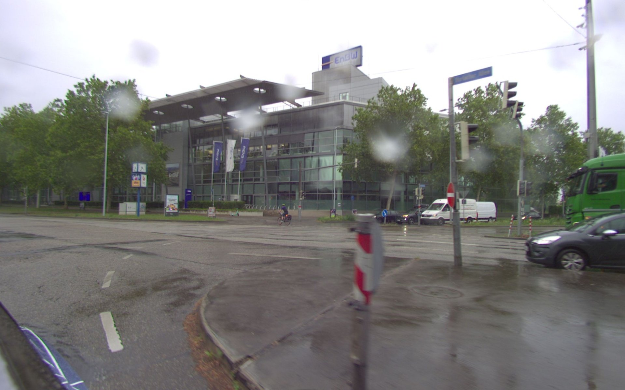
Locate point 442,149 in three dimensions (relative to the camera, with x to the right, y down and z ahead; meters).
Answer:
(19.41, -6.12, 46.66)

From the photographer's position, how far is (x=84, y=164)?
4423cm

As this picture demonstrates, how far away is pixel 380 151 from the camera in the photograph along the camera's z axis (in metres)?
34.8

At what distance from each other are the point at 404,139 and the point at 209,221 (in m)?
22.3

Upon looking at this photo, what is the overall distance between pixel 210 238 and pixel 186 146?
57727 mm

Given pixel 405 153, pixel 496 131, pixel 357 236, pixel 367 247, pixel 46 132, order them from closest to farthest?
pixel 367 247
pixel 357 236
pixel 405 153
pixel 496 131
pixel 46 132

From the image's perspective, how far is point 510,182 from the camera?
168 ft

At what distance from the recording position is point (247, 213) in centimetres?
4235

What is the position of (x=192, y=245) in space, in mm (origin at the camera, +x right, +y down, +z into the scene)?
(-3881, 1691, 10906)

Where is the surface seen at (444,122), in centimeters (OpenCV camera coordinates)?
(1990, -1004, 4709)

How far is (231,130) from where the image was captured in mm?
60230

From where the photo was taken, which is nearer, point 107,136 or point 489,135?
point 107,136

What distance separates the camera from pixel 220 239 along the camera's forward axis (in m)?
13.3

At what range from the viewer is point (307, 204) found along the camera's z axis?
211 feet

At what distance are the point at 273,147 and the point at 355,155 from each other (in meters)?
27.6

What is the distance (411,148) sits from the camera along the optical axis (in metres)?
33.5

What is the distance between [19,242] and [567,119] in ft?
210

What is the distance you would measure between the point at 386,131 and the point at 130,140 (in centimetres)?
3121

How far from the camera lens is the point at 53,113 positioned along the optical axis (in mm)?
46234

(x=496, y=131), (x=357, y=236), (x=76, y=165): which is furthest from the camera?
(x=496, y=131)

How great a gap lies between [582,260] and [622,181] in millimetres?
7170

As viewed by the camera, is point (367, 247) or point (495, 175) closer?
point (367, 247)

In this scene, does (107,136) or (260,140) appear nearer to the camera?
(107,136)
